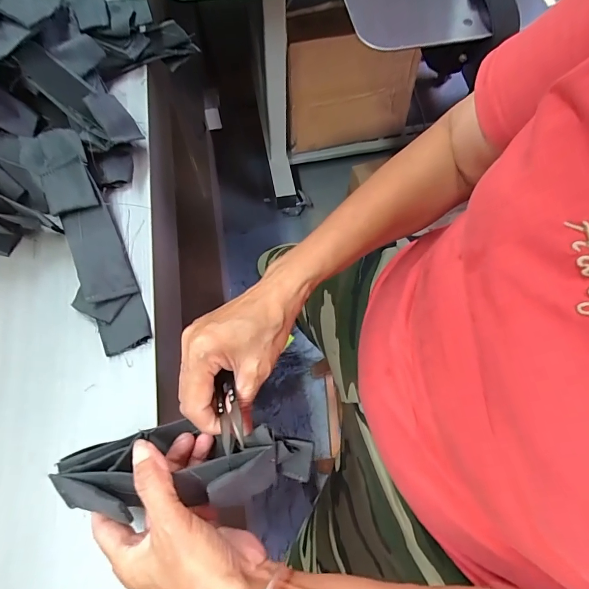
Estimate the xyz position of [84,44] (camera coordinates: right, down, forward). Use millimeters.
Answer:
(-235, -279, 418)

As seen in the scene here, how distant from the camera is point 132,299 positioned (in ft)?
1.182

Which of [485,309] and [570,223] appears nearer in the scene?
[570,223]

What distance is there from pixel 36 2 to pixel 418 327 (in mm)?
522

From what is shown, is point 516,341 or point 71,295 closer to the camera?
point 516,341

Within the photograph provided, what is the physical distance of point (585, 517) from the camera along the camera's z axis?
6.89 inches

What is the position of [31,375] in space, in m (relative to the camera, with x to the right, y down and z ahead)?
(-0.244, 0.075, 0.347)

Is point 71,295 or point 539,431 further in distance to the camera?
point 71,295

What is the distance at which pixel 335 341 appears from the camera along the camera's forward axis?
474 mm

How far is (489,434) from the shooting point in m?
0.227

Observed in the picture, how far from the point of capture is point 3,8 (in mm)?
380

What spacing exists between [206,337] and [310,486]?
0.883 m

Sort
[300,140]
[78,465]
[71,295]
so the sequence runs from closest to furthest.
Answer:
[78,465] → [71,295] → [300,140]

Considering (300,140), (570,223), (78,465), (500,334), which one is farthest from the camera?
(300,140)

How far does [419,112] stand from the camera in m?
1.337

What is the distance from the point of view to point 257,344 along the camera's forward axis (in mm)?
272

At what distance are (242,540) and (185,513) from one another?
4.7cm

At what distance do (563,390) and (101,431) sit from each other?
339 millimetres

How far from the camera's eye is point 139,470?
0.238m

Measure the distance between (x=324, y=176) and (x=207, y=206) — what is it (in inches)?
18.53

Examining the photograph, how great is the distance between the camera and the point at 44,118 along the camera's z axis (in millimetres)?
405

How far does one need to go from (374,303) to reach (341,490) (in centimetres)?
20.7

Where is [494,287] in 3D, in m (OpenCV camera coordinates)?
(0.118, -0.004, 0.226)
